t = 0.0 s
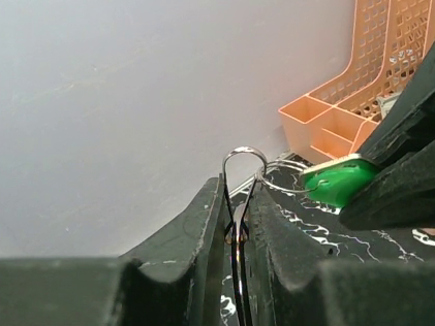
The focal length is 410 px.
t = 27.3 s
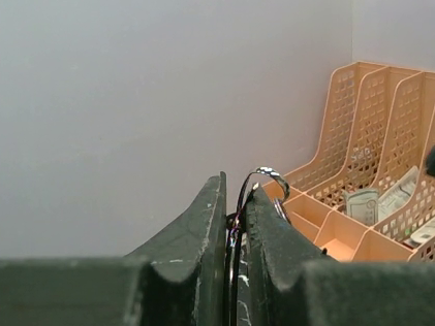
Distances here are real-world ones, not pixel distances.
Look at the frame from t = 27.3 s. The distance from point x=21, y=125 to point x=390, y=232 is 60 cm.
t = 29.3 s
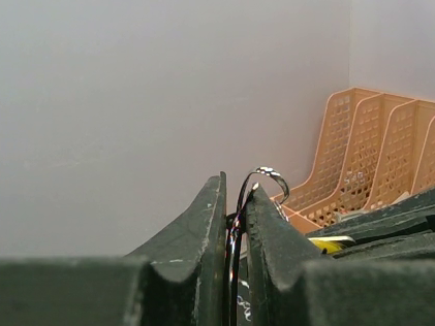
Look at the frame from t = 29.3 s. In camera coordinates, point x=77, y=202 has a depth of 65 cm.
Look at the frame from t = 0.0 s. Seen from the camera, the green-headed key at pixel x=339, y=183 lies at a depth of 12 cm.
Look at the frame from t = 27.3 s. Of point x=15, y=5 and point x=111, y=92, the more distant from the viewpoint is point x=111, y=92.
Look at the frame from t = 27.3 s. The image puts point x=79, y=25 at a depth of 57 cm.
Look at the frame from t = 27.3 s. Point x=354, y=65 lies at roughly 84 cm from the camera.
